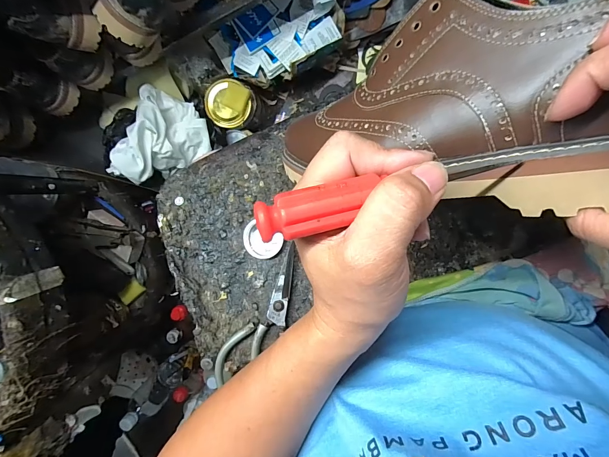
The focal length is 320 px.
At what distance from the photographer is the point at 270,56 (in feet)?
2.225

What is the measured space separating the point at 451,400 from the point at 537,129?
0.546 feet

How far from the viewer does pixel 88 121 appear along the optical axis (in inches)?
26.86

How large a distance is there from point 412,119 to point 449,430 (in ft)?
0.643

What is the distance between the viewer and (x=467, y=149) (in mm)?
192

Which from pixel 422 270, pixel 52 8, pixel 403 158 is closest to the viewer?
pixel 403 158

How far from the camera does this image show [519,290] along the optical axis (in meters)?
0.295

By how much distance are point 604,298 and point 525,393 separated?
0.196 metres

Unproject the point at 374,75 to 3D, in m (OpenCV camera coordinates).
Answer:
(0.052, -0.114, 0.235)

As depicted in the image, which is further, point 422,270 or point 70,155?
point 70,155

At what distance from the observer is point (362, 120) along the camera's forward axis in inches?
9.31

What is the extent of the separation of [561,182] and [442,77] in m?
0.090

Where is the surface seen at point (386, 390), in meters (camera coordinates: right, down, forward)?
(0.057, 0.113, 0.221)

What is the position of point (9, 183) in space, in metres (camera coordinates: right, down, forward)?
(-0.407, -0.062, 0.437)

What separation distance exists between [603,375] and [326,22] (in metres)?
0.712

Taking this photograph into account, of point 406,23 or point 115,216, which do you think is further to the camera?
point 115,216

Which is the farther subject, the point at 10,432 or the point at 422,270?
the point at 10,432

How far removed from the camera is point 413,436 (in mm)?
194

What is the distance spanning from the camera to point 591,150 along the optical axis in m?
0.154

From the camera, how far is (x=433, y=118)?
0.196m

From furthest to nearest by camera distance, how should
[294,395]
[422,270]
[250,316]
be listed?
[250,316]
[422,270]
[294,395]

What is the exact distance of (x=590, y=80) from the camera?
0.133 m

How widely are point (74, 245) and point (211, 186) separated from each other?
0.415 metres
